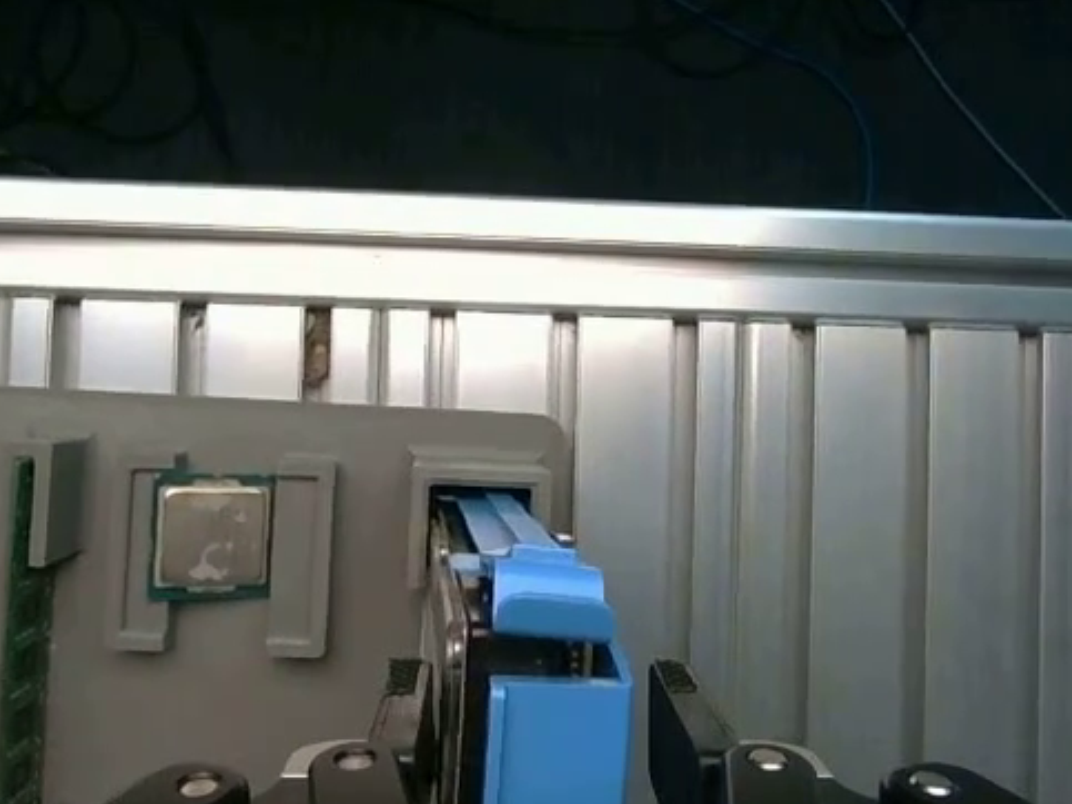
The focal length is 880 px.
Should the operator aim the camera further right or left to frame the grey parts holder at pixel [12, 498] in the middle?
A: right
B: left
=> B
Stitching this image onto the right end of a panorama, would the grey parts holder at pixel [12, 498] sit nearer the stitch line than the far edge?
A: yes
B: no
=> A
